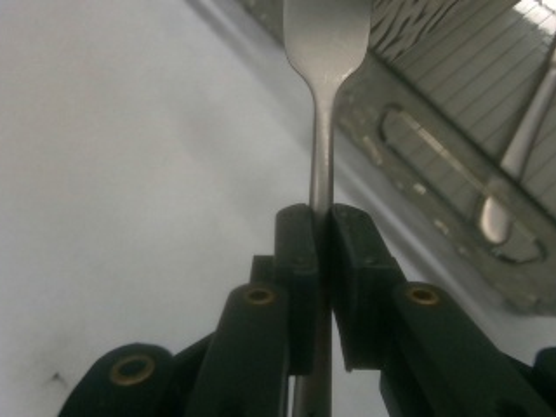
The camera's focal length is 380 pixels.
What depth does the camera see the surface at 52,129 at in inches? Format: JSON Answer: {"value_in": 8.8}
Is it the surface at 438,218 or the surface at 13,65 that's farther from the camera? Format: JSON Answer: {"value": "surface at 13,65"}
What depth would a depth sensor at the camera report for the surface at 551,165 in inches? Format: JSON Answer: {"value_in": 8.0}
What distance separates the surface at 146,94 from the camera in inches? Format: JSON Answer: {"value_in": 8.9}
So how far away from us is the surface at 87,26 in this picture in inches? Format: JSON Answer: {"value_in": 9.5}
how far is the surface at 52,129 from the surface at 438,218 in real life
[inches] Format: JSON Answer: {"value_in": 8.8}
